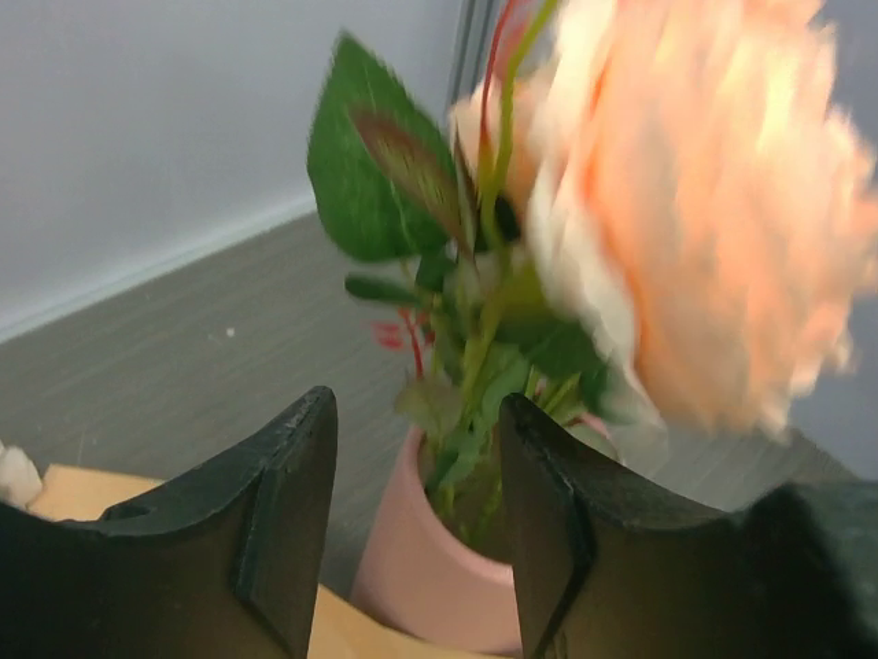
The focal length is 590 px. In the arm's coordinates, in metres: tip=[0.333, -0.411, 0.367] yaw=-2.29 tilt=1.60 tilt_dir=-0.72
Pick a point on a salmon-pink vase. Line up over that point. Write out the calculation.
Salmon-pink vase: pixel (431, 589)
Where the gripper would land: (371, 607)
Offset right in the image ≈ 0.019 m
Offset up in the image ≈ -0.011 m (measured parallel to the ground, though from here the point appears above the landing spot)
Image right, in the arm's axes = (cos(yaw), sin(yaw)) = (cos(-2.29), sin(-2.29)) = (-0.659, -0.752)
Image up, in the arm's axes = (-sin(yaw), cos(yaw)) = (0.752, -0.659)
Move = offset right × image right + offset up × image up = 0.019 × (-0.659, -0.752) + (-0.011) × (0.752, -0.659) = (-0.021, -0.007) m
Target = tip + move = (0.333, -0.411) + (-0.021, -0.007) = (0.312, -0.418) m
Length of the move = √((-0.021)² + (-0.007)²) = 0.022 m
Already lined up (within 0.02 m)? 0.022 ≥ 0.02, so no
